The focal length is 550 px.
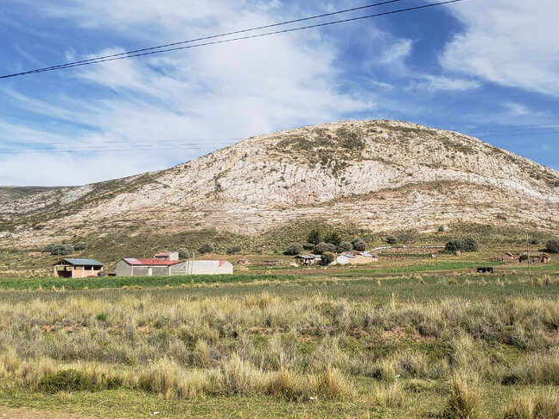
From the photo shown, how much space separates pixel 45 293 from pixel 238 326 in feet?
75.5

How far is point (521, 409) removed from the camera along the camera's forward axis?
993 centimetres

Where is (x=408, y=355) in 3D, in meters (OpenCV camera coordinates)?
(3.99, 4.51, 16.61)

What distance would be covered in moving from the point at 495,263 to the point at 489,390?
56.3 m

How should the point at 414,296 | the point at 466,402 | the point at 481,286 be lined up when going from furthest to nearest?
the point at 481,286
the point at 414,296
the point at 466,402

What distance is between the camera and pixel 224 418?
417 inches

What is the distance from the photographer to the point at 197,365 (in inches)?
667

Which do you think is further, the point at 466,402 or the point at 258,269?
the point at 258,269

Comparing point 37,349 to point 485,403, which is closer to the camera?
point 485,403

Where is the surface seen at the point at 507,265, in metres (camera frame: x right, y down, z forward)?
(26.80, 6.66, 61.75)

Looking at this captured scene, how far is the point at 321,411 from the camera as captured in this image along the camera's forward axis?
35.4ft

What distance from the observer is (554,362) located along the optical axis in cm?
1416

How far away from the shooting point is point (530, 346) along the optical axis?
1656 centimetres

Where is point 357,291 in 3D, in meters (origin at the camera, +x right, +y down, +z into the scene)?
(4.61, 4.82, 31.81)

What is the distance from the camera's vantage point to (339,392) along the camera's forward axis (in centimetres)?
1178

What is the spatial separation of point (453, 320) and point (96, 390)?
11914 mm

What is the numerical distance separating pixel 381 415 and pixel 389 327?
9.44 m

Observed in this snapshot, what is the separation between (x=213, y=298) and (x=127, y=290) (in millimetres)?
13868

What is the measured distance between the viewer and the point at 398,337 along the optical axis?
1904cm

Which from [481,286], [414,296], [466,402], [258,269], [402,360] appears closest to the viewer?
[466,402]

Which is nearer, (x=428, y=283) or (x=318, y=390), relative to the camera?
(x=318, y=390)

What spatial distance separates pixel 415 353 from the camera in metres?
17.2

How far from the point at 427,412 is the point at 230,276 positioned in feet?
144
